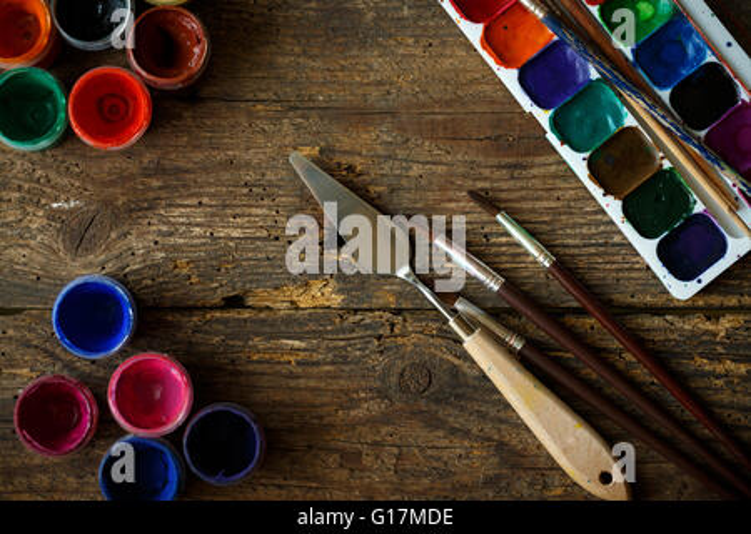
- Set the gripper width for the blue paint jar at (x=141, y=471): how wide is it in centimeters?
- ~3.7cm.
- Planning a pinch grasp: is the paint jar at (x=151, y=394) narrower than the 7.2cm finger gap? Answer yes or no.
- Yes.
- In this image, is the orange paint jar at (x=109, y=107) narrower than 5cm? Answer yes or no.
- Yes.
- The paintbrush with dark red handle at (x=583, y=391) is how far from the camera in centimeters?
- ~53.0cm.
